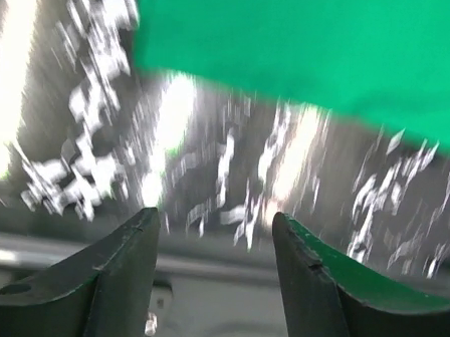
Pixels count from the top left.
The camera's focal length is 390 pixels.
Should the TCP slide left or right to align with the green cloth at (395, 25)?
The green cloth at (395, 25) is positioned to the gripper's right.
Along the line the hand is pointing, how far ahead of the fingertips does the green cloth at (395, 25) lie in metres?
The approach-axis offset between the TCP and the green cloth at (395, 25) is 0.189m.
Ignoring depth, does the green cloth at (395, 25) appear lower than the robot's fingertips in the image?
No.
